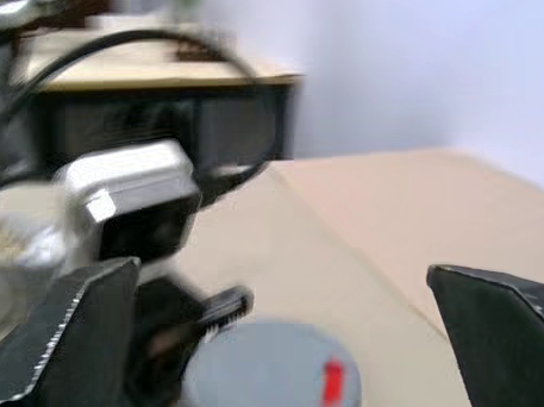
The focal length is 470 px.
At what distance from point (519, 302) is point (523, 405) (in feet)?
0.05

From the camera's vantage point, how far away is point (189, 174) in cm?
19.4

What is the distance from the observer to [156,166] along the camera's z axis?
7.36 inches

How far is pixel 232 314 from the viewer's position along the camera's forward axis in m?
0.23

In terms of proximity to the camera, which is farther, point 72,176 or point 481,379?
point 72,176

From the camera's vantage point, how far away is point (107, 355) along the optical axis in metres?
0.08

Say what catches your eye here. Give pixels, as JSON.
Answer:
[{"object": "lid", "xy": [275, 388]}]

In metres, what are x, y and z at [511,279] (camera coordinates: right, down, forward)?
(0.041, 0.013, 0.082)

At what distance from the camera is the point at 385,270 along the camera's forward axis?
0.47 m

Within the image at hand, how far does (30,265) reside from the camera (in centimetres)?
27.0

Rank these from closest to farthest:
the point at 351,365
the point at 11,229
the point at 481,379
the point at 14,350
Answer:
the point at 14,350 < the point at 481,379 < the point at 351,365 < the point at 11,229

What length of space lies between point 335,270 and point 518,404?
395mm

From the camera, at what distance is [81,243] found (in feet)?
0.62

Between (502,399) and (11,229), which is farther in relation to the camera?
(11,229)

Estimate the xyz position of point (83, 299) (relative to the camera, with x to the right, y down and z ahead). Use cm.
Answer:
(-2.9, 1.5, 7.1)

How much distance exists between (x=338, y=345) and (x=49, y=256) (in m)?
0.19

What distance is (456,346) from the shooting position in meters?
0.09

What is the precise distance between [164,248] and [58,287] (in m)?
0.13
